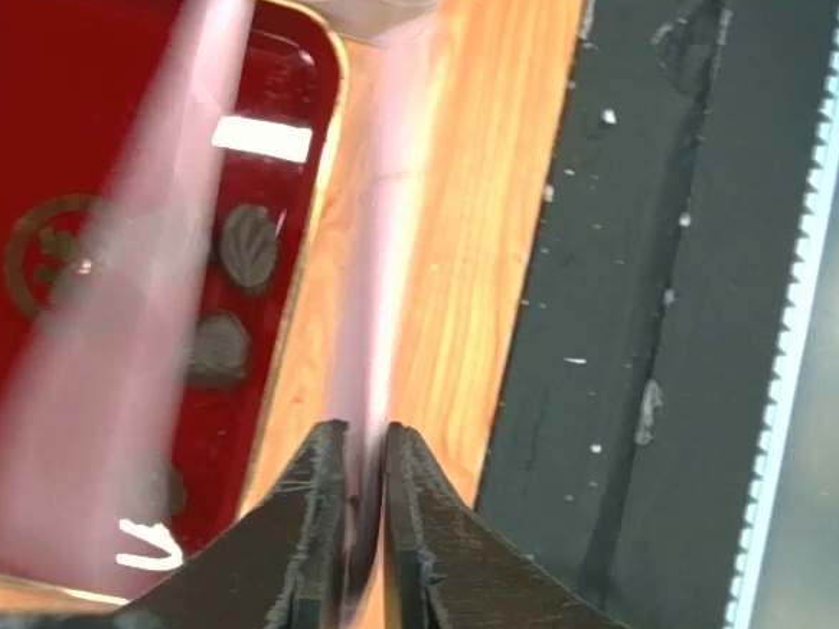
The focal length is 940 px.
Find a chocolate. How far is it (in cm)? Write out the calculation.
Pixel: (251, 243)
Edges: (240, 287), (257, 205)
Apparent size = sqrt((257 - 240)**2 + (287 - 205)**2) = 84 px
Physical size ~ 3.2 cm
Depth = focal length * physical size / apparent size = 940 * 3.2 / 84 = 35.8 cm
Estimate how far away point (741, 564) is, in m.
0.400
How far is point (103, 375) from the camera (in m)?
0.365
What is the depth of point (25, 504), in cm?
35.9
